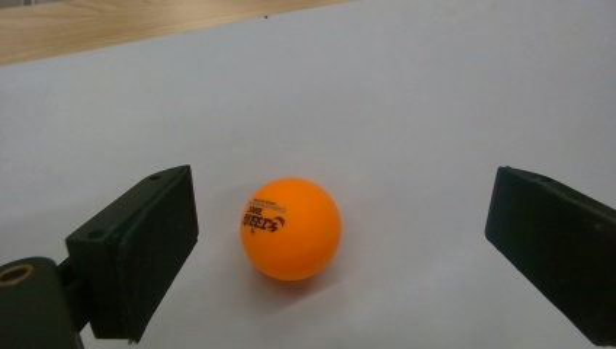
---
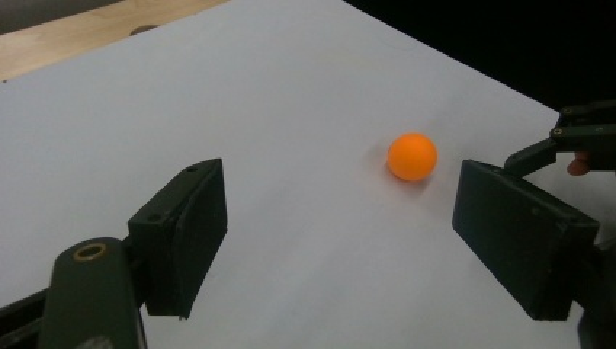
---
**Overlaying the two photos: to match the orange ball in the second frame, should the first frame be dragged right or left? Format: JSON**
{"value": "right"}

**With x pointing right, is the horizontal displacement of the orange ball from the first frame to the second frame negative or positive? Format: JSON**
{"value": "positive"}

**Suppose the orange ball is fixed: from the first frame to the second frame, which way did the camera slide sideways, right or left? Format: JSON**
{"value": "left"}

